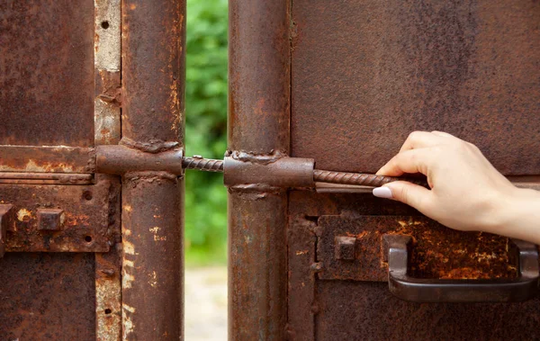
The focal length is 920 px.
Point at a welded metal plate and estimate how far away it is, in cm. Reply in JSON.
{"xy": [425, 250], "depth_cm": 98.6}
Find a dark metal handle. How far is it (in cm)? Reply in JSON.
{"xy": [461, 287], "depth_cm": 90.8}
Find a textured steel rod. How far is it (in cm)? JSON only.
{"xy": [317, 174], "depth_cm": 96.3}
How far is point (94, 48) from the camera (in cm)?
100.3
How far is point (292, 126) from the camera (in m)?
1.006
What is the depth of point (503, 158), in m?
0.977
